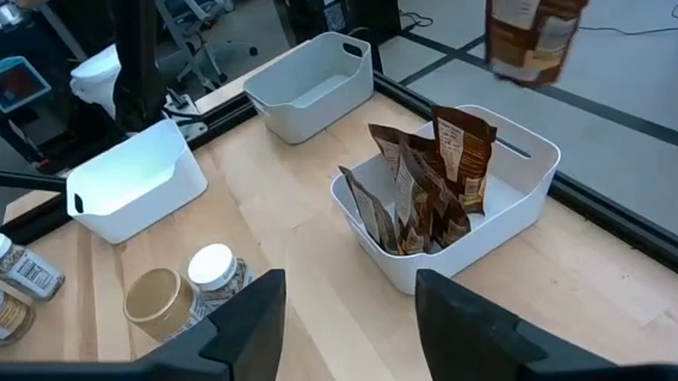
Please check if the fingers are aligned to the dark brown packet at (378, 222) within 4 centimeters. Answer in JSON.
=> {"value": false}
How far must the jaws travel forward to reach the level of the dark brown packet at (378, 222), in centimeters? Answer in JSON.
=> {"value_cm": 23.1}
